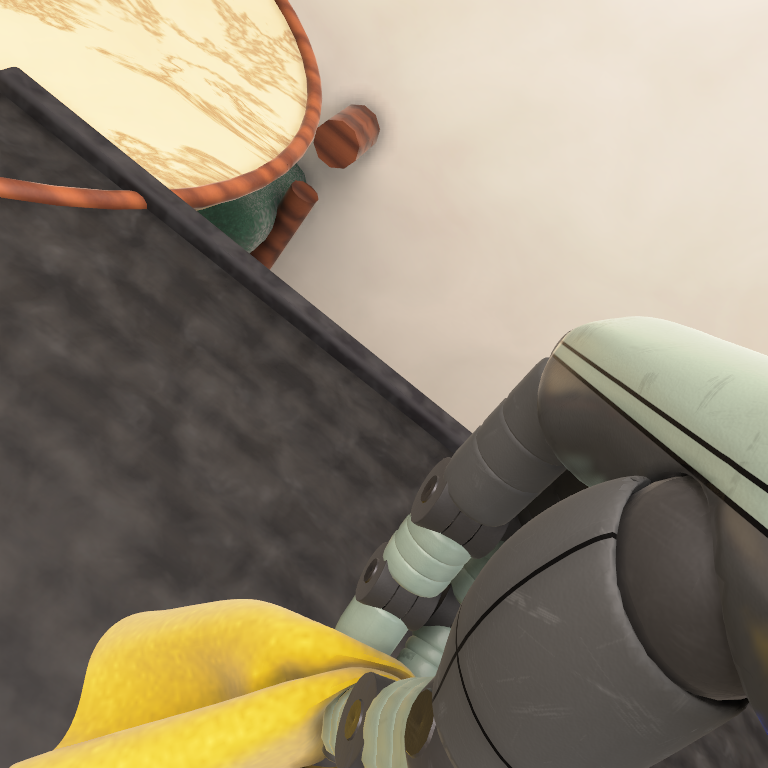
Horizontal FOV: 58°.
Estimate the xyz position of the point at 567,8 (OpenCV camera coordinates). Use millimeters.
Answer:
(302, -618, 1134)

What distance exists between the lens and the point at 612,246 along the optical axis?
4.395 feet

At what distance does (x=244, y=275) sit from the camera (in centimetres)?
73.2

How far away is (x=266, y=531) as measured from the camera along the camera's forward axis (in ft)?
1.933

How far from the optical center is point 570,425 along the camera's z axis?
12.6cm

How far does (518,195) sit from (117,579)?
3.557 ft

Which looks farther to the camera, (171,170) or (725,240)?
(725,240)

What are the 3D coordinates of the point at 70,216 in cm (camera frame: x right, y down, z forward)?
(-30.0, -16.0, 66.0)

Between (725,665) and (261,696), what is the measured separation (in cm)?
12.7

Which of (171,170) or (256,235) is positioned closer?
(171,170)

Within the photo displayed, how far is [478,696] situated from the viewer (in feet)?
0.336

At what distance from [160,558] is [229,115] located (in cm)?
62.5

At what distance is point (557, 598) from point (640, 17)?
1252 millimetres

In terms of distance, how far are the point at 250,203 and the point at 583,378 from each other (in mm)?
1250

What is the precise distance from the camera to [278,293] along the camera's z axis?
737 millimetres

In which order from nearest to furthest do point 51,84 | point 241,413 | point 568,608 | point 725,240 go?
point 568,608 → point 241,413 → point 51,84 → point 725,240

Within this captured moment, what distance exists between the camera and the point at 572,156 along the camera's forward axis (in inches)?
49.87

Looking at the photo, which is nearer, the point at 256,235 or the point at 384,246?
the point at 256,235

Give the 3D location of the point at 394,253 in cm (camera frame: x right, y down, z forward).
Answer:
(2.3, -28.5, 150.5)

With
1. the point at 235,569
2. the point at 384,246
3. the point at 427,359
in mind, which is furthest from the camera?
the point at 427,359

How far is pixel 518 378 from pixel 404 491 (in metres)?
0.937

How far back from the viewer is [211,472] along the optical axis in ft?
1.939

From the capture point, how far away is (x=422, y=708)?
0.402 ft
